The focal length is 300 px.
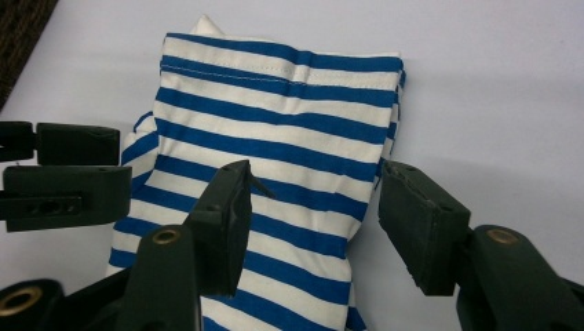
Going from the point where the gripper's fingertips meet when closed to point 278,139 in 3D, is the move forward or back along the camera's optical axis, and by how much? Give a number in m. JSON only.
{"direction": "forward", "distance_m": 0.035}

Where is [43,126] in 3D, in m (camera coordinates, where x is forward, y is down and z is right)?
(0.161, -0.021, -0.134)

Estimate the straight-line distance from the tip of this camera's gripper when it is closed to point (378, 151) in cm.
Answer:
4.1

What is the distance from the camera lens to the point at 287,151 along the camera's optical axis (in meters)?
0.14

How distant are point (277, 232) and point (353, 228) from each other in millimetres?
36

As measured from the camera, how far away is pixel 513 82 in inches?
5.51

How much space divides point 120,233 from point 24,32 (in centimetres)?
27.4

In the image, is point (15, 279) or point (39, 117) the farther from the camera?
point (39, 117)

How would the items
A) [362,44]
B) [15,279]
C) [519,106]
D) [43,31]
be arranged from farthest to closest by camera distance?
[43,31]
[15,279]
[362,44]
[519,106]

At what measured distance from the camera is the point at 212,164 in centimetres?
16.1

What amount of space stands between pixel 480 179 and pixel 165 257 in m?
0.13

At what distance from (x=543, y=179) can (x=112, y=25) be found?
1.084ft

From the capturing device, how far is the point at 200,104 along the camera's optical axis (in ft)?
0.55

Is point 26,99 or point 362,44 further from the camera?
point 26,99

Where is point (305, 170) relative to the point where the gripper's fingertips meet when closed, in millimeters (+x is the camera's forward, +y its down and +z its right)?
(28, -4, -2)

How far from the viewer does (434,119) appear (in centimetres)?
14.7

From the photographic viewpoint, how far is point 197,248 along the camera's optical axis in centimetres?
6.8

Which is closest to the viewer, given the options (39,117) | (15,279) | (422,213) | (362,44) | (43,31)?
(422,213)

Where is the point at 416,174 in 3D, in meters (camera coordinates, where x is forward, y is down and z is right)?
(0.089, 0.003, 0.037)

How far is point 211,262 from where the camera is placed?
0.07 m

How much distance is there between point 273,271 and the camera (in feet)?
0.45

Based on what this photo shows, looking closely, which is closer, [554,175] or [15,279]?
[554,175]

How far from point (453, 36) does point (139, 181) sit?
18.4cm

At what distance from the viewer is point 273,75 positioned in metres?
0.16

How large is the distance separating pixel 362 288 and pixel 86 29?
1.068ft

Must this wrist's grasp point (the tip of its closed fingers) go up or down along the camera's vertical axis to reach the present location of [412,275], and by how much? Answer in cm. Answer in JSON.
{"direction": "down", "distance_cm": 2.3}

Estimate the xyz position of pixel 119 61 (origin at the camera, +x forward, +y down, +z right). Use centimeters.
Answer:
(24.8, -8.7, -14.4)
